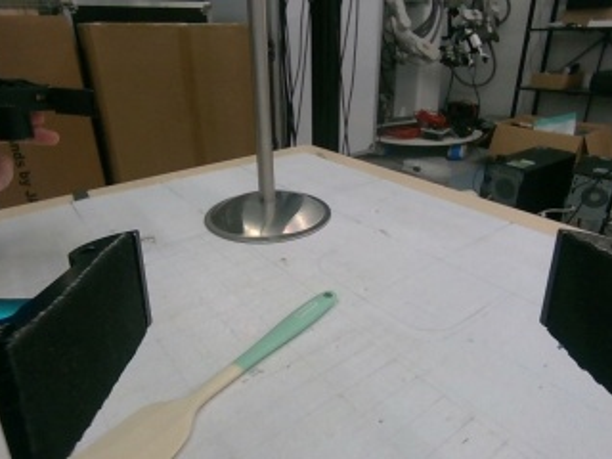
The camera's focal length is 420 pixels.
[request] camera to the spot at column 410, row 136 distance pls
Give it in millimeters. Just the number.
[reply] 3021
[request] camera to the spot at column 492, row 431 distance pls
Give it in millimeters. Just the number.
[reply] 225
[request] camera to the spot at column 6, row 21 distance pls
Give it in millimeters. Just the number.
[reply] 1490
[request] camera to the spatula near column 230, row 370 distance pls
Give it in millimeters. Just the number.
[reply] 267
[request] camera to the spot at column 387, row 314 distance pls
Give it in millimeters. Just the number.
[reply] 321
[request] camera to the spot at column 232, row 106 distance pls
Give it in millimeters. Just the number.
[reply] 2024
